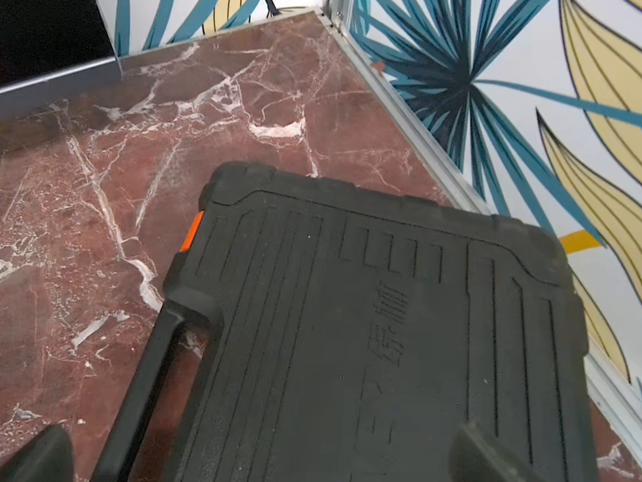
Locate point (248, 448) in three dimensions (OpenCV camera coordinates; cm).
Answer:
(-4.3, 10.8, 22.3)

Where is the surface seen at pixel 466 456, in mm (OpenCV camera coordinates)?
(32, 45, 98)

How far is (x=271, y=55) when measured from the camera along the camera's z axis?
505mm

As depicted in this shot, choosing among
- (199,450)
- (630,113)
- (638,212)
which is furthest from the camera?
(638,212)

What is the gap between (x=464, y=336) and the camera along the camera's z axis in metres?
0.270

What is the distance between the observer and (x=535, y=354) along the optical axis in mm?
270

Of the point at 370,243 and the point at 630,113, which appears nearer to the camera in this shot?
the point at 370,243

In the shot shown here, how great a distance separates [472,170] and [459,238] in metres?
0.210

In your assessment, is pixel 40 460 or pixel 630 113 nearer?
pixel 40 460

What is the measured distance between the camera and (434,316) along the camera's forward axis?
0.274 metres

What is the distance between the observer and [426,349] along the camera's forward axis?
26.3 cm

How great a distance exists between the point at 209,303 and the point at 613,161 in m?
0.319

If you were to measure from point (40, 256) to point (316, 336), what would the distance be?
278mm

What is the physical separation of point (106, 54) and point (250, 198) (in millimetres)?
135

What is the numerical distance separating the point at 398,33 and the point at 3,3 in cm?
45.5

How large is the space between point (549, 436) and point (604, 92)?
0.761ft

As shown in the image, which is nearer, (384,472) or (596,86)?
(384,472)

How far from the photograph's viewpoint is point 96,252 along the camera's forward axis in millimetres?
347

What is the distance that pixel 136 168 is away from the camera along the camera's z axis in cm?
39.8

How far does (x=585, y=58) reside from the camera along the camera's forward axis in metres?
0.326

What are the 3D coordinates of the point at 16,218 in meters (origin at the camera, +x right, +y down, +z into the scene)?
(-0.310, -0.021, 0.354)

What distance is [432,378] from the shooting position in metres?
0.255

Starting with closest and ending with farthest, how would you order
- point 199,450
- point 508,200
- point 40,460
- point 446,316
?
point 40,460 < point 199,450 < point 446,316 < point 508,200
